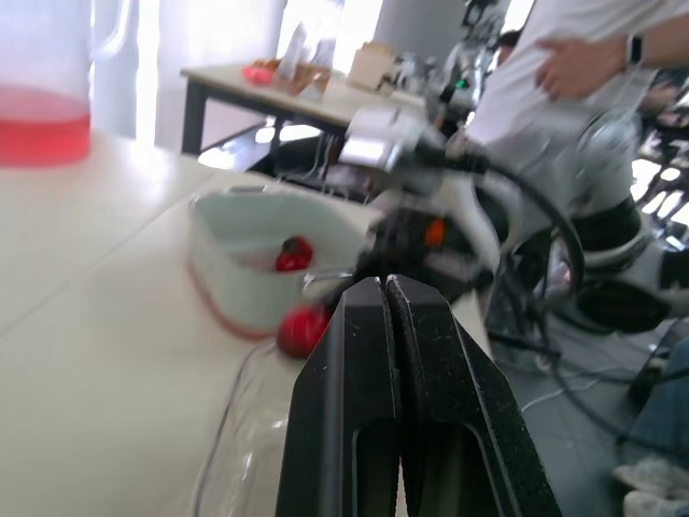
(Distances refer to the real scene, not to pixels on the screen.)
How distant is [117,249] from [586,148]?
0.419m

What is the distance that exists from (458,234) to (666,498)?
142.0 centimetres

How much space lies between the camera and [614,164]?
28.6 centimetres

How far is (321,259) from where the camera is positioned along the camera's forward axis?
1.526 ft

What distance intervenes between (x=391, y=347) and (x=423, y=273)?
142 mm

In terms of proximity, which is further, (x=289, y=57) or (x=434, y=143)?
(x=289, y=57)

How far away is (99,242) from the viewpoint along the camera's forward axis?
423 millimetres

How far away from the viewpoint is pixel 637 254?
321 millimetres

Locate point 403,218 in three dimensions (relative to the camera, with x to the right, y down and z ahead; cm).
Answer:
(2.8, -2.0, 21.0)

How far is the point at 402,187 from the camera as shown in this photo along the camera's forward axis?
20.1 cm

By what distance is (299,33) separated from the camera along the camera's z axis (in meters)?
1.227

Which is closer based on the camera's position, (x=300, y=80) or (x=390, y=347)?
(x=390, y=347)

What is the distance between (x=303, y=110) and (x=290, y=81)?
0.139 metres

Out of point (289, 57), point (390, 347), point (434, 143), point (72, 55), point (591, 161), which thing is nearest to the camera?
point (390, 347)

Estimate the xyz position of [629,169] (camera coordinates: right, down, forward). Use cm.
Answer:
(19.1, -6.1, 28.6)

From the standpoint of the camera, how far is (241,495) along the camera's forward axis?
23.9cm

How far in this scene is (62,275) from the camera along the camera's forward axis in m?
0.369

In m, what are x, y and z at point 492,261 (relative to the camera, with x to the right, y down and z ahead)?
(0.072, 0.001, 0.211)

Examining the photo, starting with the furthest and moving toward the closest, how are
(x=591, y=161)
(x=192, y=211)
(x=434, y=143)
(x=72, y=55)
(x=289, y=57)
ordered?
(x=289, y=57) > (x=72, y=55) > (x=192, y=211) > (x=591, y=161) > (x=434, y=143)

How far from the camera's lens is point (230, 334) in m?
0.352

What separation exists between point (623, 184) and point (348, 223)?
0.780 ft

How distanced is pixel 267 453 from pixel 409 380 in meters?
0.235

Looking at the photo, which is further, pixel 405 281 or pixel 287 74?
pixel 287 74
